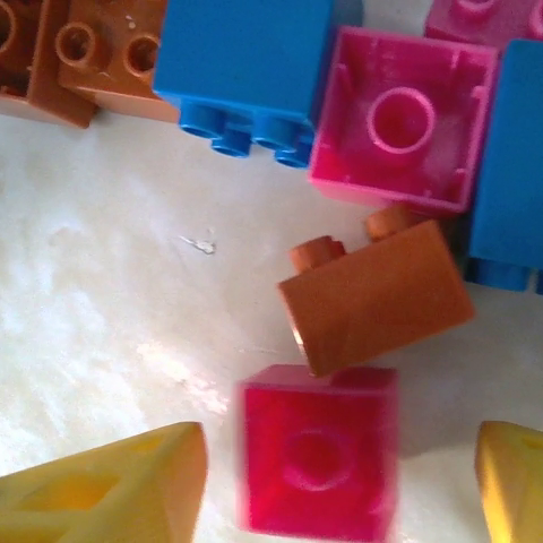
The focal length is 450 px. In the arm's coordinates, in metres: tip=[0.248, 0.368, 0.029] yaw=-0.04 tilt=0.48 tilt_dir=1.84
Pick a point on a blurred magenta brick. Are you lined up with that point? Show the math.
Blurred magenta brick: pixel (317, 464)
Going straight down, the gripper lands at: (343, 442)
Error right in the picture ≈ -0.006 m
Error up in the picture ≈ -0.005 m
Picture right, in the arm's axes = (cos(yaw), sin(yaw)) = (cos(-0.04), sin(-0.04)) = (0.999, -0.040)
Picture up, in the arm's axes = (-sin(yaw), cos(yaw)) = (0.040, 0.999)
Move = error right × picture right + error up × picture up = -0.006 × (0.999, -0.040) + (-0.005) × (0.040, 0.999) = (-0.006, -0.005) m
Goal = tip + move = (0.248, 0.368) + (-0.006, -0.005) = (0.242, 0.363) m
Length of the move = √((-0.006)² + (-0.005)²) = 0.008 m
Lined up (within 0.02 m)? 0.008 < 0.02, so yes
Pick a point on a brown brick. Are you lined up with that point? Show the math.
Brown brick: pixel (373, 296)
Going straight down, the gripper lands at: (343, 442)
Error right in the picture ≈ 0.008 m
Error up in the picture ≈ 0.031 m
Picture right, in the arm's axes = (cos(yaw), sin(yaw)) = (cos(-0.04), sin(-0.04)) = (0.999, -0.040)
Picture up, in the arm's axes = (-sin(yaw), cos(yaw)) = (0.040, 0.999)
Move = error right × picture right + error up × picture up = 0.008 × (0.999, -0.040) + 0.031 × (0.040, 0.999) = (0.009, 0.031) m
Goal = tip + move = (0.248, 0.368) + (0.009, 0.031) = (0.257, 0.399) m
Length of the move = √(0.009² + 0.031²) = 0.032 m
Lined up (within 0.02 m)? 0.032 ≥ 0.02, so no
